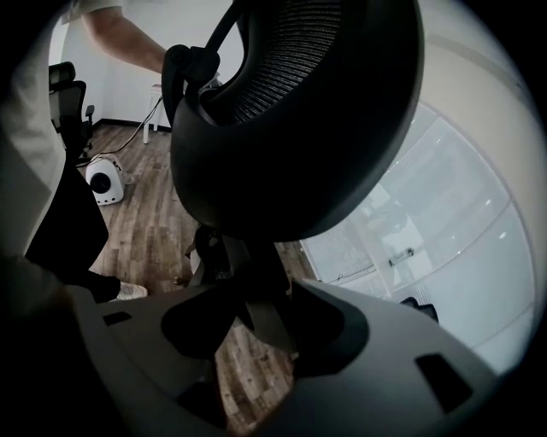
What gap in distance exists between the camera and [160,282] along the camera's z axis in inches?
27.48

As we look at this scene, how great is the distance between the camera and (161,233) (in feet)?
2.911

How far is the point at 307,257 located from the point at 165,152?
2497mm

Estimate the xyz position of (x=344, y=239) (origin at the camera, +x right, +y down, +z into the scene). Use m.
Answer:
(0.872, 0.255, 1.409)

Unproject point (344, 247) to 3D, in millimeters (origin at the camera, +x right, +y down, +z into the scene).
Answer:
(876, 355, 1387)

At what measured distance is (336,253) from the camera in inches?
57.82

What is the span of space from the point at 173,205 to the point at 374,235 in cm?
207.3

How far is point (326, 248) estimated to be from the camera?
1.578m

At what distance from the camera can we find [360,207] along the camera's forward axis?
128.2 centimetres

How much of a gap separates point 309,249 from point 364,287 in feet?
2.916

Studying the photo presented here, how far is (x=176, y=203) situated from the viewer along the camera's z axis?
112.6cm

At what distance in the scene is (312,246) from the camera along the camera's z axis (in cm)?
175.7

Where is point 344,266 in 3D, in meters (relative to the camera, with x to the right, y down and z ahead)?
(0.879, 0.580, 1.360)

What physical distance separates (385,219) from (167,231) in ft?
6.749

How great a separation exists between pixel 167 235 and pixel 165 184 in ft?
2.029

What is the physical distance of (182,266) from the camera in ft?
2.814

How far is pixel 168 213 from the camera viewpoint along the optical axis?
1021mm
